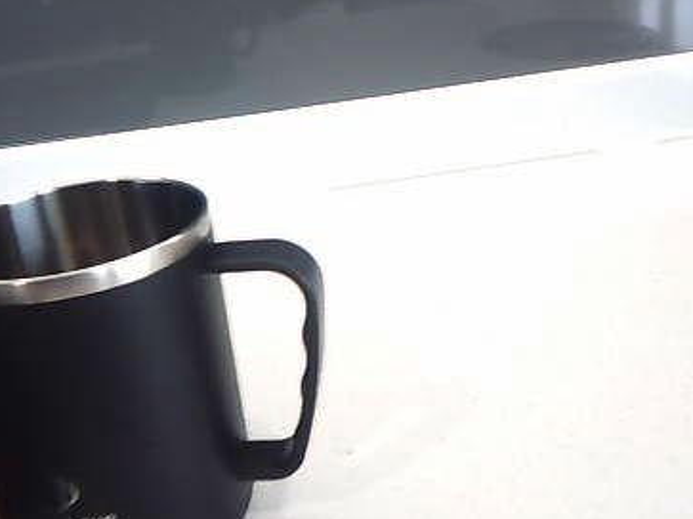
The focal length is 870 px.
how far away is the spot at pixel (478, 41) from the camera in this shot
It's 23.9 inches away.

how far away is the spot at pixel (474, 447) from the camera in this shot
It's 12.4 inches away.

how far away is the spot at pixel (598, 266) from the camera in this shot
It's 17.6 inches away.

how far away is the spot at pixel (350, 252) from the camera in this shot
It's 19.4 inches away.

